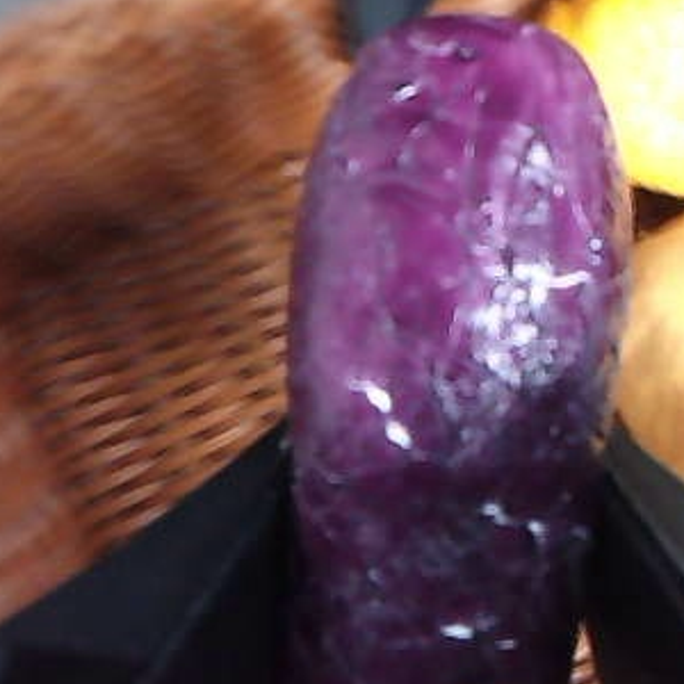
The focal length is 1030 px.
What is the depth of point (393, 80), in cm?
9.6
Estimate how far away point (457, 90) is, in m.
0.094
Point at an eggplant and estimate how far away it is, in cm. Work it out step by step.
Location: (454, 370)
Opposite edges: (289, 394), (606, 397)
Span in pixels = √((606 − 289)² + (397 − 394)²) = 317 px
True span ≈ 3.0 cm
Depth = focal length × true span ÷ span in pixels = 1030 × 3.0 ÷ 317 = 9.7 cm
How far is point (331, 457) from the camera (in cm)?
9.6
